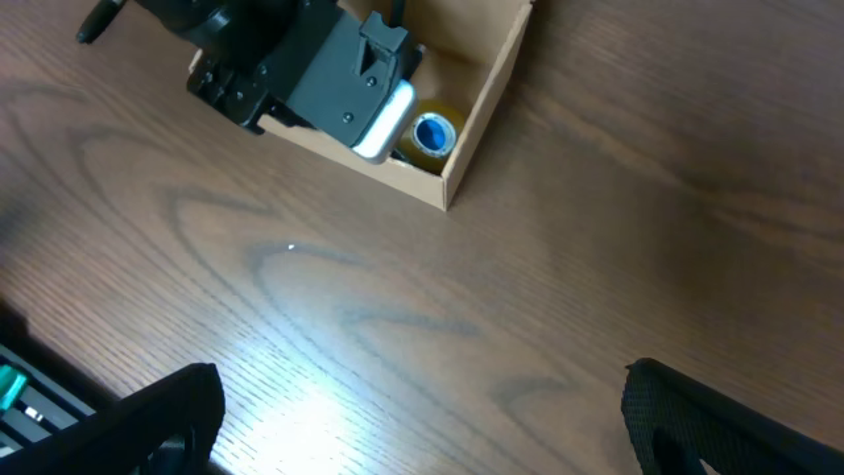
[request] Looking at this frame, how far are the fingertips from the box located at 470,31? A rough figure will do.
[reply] about 12 inches
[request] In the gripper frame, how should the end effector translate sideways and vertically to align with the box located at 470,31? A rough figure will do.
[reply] 2 inches to the right; 3 inches up
